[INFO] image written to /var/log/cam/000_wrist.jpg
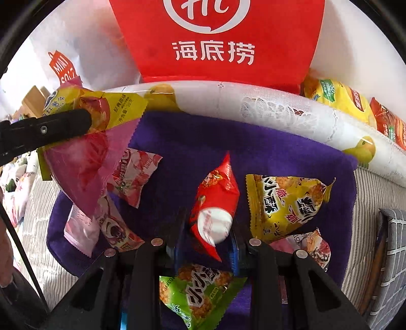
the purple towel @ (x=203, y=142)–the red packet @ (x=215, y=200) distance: 92 mm.
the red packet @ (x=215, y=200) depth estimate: 96 mm.
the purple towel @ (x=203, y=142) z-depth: 172 mm.
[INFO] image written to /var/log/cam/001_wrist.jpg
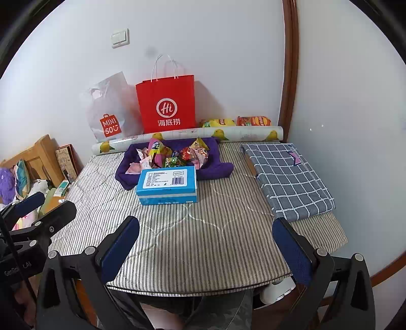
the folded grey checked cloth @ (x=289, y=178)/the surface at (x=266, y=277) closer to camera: The surface at (x=266, y=277).
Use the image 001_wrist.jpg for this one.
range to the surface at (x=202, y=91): 654 mm.
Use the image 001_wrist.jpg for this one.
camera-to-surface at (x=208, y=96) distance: 672 mm.
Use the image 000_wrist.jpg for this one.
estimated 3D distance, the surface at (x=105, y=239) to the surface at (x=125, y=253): 104 mm.
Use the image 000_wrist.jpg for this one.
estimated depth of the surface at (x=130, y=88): 156 mm.
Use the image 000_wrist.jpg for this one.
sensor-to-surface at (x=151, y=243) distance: 76 mm.
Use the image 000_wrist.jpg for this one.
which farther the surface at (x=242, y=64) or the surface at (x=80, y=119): The surface at (x=242, y=64).
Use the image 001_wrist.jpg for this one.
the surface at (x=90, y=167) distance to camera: 540 mm.
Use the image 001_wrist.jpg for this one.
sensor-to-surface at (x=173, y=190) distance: 372 mm.
